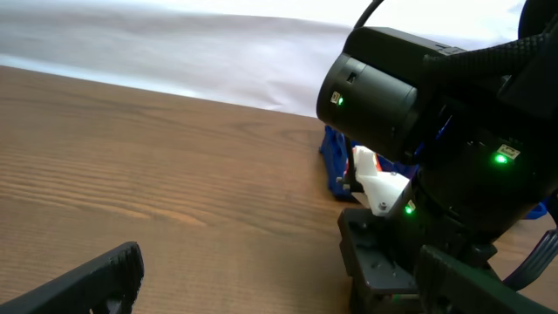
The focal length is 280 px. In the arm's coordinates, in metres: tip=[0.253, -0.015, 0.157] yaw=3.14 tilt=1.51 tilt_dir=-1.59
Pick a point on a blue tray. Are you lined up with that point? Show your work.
Blue tray: at (332, 157)
Going straight down, the gripper lands: below the picture
Error right in the picture ≈ 0.095 m
Error up in the picture ≈ 0.303 m
Picture right, in the arm's axes = (cos(yaw), sin(yaw)) = (cos(3.14), sin(3.14)) = (-1.000, 0.002)
Picture up, in the arm's axes = (-sin(yaw), cos(yaw)) = (-0.002, -1.000)
Move = error right · picture right + error up · picture up = 0.095 · (-1.000, 0.002) + 0.303 · (-0.002, -1.000) = (-0.096, -0.303) m
Goal = tip + move = (0.253, -0.015) + (-0.096, -0.303) = (0.157, -0.318) m
Distance to move = √((-0.096)² + (-0.303)²) = 0.318 m
Lined up (within 0.02 m)? 0.318 ≥ 0.02, so no
